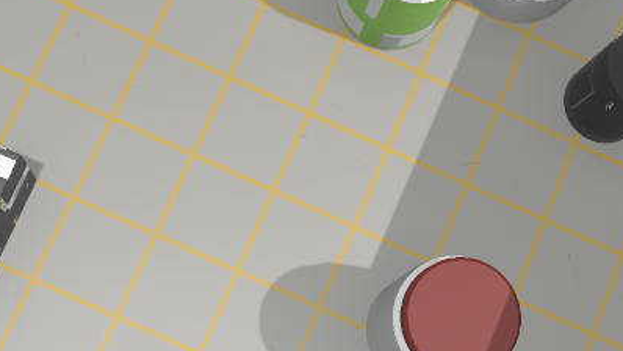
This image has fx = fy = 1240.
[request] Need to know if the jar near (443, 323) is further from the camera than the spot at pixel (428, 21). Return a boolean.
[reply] false
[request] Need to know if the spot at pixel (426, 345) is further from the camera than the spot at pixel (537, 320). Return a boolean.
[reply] false
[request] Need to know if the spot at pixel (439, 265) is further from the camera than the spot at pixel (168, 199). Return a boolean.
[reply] false
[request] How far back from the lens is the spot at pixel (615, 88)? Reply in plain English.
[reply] The spot at pixel (615, 88) sits about 0.741 meters away.
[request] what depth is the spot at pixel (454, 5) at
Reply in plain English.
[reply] 0.837 meters, roughly.
